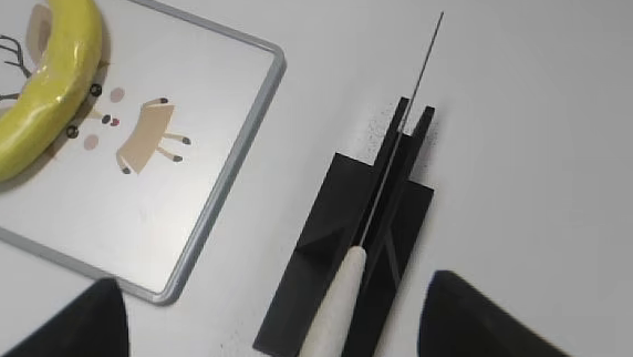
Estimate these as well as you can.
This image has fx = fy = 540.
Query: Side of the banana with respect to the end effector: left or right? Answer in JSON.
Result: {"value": "left"}
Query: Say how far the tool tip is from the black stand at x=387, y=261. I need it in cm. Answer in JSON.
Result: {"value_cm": 20.3}
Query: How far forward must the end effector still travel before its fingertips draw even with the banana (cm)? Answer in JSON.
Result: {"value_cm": 29.2}
